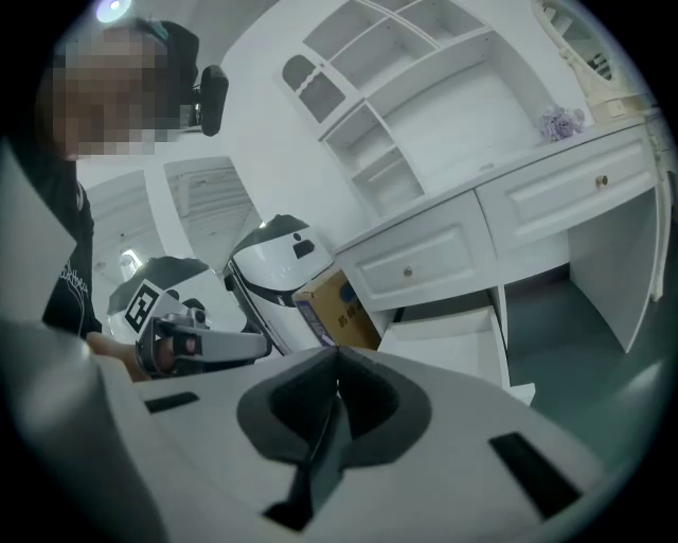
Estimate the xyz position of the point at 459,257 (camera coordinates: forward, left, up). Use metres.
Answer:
(0.293, -0.255, 0.025)

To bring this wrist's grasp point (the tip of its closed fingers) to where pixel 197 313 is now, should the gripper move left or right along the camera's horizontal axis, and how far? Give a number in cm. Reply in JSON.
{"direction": "left", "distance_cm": 17.8}

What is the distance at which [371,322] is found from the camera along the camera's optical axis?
64.9 cm

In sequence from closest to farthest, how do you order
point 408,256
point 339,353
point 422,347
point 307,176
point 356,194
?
point 339,353 → point 408,256 → point 422,347 → point 356,194 → point 307,176

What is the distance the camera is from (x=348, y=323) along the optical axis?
584 mm

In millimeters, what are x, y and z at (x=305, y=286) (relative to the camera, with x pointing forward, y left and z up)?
(606, 131, -70)

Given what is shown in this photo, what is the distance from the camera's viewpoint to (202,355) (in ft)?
0.374

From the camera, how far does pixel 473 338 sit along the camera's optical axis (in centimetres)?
36.5

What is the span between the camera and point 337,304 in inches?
22.34

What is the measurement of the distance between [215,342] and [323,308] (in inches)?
16.53

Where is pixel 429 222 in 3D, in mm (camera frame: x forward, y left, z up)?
(298, -187, 97)

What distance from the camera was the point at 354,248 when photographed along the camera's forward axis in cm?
42.6

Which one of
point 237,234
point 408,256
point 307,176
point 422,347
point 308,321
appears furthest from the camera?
point 237,234

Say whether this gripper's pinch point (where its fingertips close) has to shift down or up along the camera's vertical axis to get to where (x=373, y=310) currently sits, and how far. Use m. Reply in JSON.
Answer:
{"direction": "down", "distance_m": 0.077}

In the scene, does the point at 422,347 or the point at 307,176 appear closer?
the point at 422,347

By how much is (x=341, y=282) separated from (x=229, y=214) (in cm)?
373.9

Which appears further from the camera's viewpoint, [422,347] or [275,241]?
[275,241]

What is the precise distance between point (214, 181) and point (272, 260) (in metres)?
2.403

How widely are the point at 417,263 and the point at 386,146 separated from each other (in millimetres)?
749

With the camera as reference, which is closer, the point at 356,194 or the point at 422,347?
the point at 422,347

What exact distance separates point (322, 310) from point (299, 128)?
1217mm

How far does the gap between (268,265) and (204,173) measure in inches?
73.86

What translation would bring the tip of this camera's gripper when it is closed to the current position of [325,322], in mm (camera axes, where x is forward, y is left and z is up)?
(430, 41, -135)

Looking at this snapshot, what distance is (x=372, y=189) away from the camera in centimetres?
86.6

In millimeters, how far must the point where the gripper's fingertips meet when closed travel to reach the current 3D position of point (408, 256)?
313

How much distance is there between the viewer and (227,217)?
10.309 ft

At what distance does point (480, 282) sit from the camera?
0.283 m
